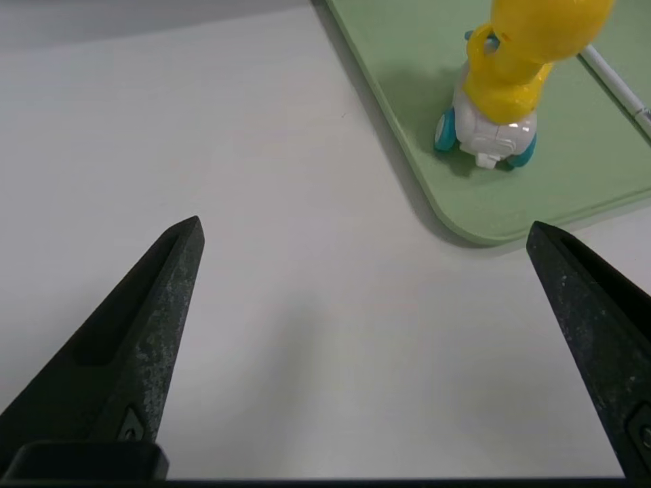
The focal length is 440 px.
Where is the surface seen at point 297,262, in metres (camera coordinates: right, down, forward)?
(-0.015, 0.010, 0.236)

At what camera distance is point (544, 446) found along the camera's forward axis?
20.6cm

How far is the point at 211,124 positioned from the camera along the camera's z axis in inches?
10.71

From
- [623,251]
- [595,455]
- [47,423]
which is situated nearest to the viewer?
[47,423]

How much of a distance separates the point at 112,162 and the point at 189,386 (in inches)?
5.46

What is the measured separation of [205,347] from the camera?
21.4cm

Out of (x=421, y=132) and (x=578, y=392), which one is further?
(x=421, y=132)

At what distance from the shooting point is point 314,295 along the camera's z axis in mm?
230

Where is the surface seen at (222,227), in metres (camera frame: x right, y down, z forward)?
(-0.057, -0.009, 0.242)

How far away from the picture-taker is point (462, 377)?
0.217 m

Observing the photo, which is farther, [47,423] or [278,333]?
[278,333]

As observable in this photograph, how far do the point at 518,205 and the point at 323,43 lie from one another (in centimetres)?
17.5

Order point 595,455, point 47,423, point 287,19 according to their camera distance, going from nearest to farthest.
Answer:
point 47,423 → point 595,455 → point 287,19

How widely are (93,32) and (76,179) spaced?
0.393 ft

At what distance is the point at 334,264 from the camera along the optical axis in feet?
0.780

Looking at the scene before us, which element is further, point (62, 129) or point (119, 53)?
point (119, 53)

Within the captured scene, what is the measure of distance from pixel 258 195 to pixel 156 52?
0.435 ft

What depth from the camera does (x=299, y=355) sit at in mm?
215

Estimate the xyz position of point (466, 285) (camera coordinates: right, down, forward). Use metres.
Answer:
(0.078, 0.023, 0.239)

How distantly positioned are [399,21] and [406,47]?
27mm

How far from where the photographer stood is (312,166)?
0.868 feet

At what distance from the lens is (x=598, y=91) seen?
12.22 inches
